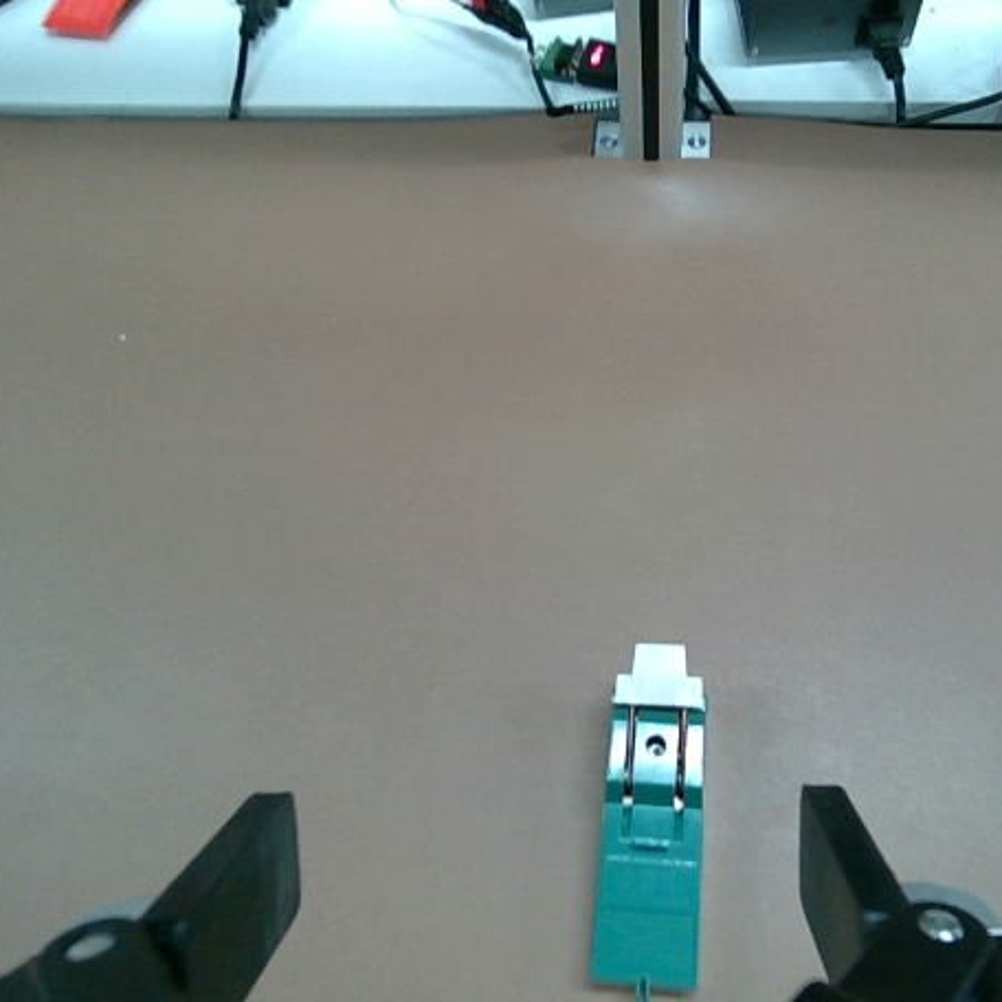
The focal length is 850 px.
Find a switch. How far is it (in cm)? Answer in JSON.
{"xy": [651, 851], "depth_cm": 34.8}
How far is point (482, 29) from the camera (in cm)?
63.4
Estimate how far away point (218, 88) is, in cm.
62.5
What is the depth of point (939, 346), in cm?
48.7
